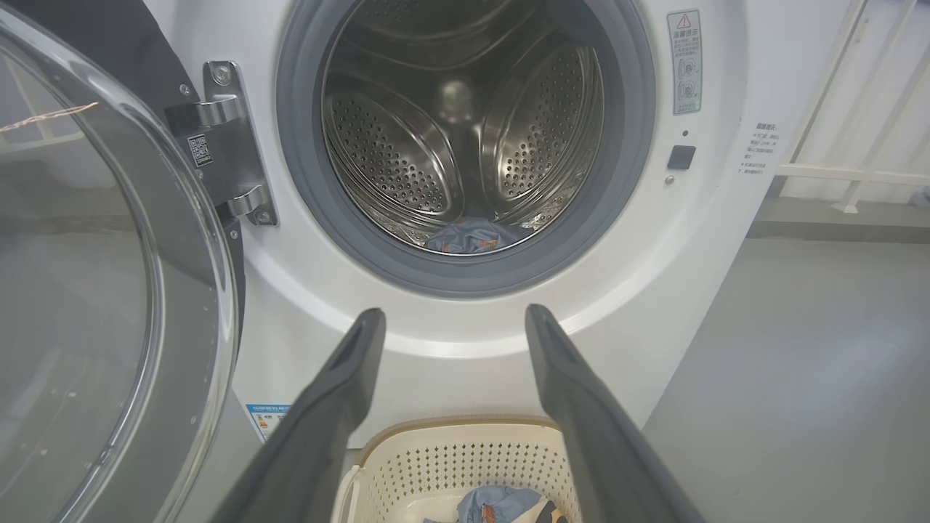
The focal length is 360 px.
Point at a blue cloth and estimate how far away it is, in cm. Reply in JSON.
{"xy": [508, 500], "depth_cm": 43.8}
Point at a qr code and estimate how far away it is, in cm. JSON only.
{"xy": [198, 140], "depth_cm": 23.6}
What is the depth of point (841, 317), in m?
0.83
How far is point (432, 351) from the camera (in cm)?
41.3
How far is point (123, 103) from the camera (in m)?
0.12
